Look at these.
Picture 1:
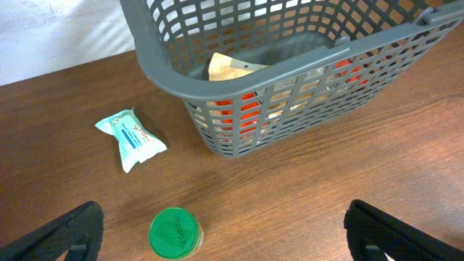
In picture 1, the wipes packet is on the left.
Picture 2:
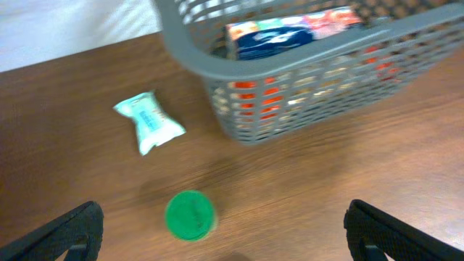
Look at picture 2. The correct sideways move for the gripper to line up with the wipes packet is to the left.
